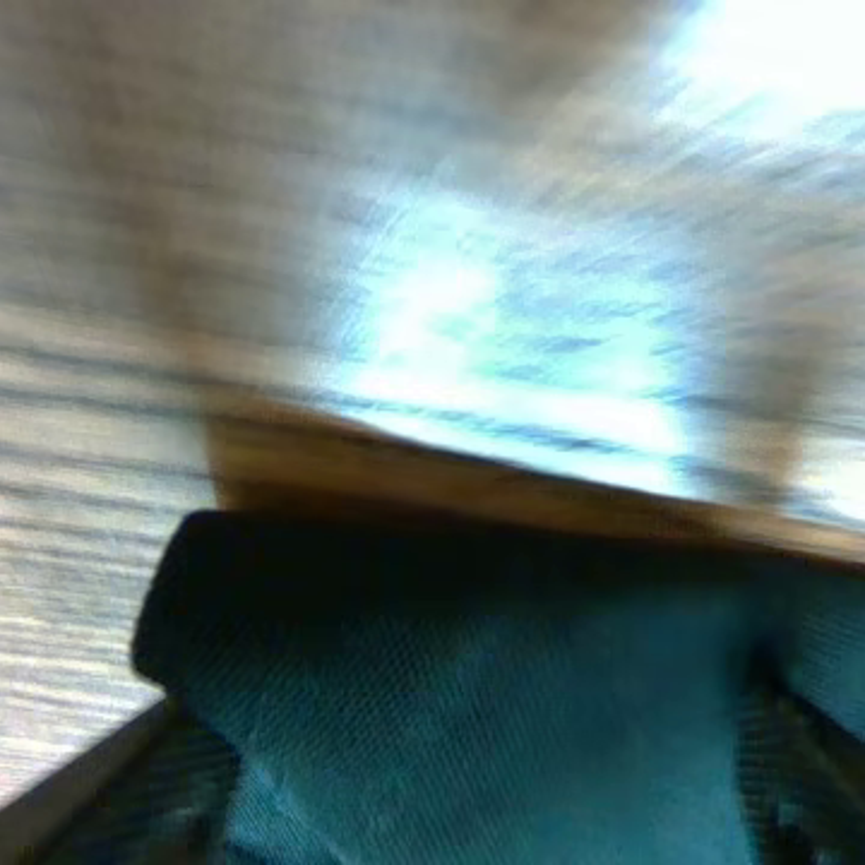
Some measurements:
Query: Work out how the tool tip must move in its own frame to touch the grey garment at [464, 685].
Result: 0.3 centimetres left, 0.5 centimetres up and 0.1 centimetres back, gripper frame.
